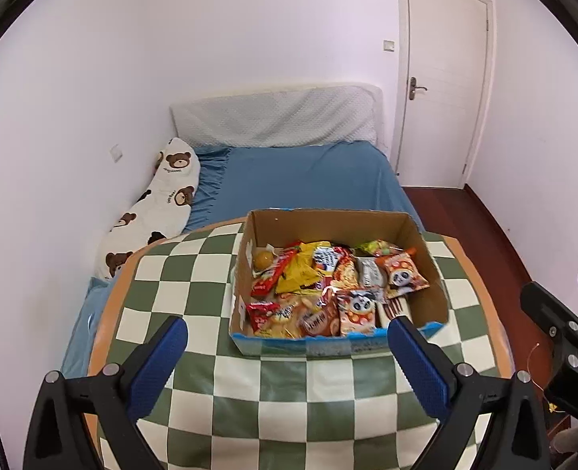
- Looking at this photo, is the bear-print pillow at (156, 210) or the surface at (253, 333) farther from where the picture was taken?
- the bear-print pillow at (156, 210)
- Give me the range from the camera to the open cardboard box at (334, 218).
- roughly 47.9 centimetres
- is the camera less than 300 centimetres away from the white door at (443, 86)
- yes
